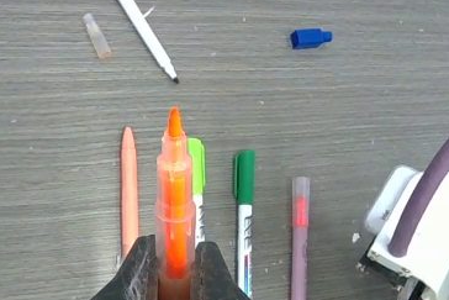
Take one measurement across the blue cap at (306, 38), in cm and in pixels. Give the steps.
Physical size ≈ 3.4 cm
Opposite edges: (291, 38), (331, 38)
Apparent size = 331 − 291 = 40 px
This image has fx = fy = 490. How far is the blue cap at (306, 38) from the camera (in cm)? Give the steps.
Depth = focal length × physical size ÷ apparent size = 490 × 3.4 ÷ 40 = 41.6 cm
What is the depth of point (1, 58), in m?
0.34
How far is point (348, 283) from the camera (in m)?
0.38
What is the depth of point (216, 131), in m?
0.37
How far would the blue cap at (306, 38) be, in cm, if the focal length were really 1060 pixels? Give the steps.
Depth = focal length × physical size ÷ apparent size = 1060 × 3.4 ÷ 40 = 90.1 cm
